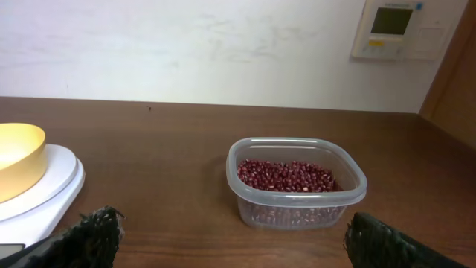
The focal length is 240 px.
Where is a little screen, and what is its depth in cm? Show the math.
Position in the image: (390, 26)
Opposite edges: (374, 19), (408, 22)
Span in pixels = √((408 − 374)² + (22 − 19)²) = 34 px
Actual span ≈ 7.9 cm
Distance from the camera = focal length × actual span / span in pixels = 240 × 7.9 / 34 = 55.8 cm
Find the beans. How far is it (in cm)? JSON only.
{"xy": [286, 176], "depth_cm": 31.5}
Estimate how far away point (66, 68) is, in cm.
56.3
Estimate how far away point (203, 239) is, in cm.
28.0
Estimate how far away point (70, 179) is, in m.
0.31
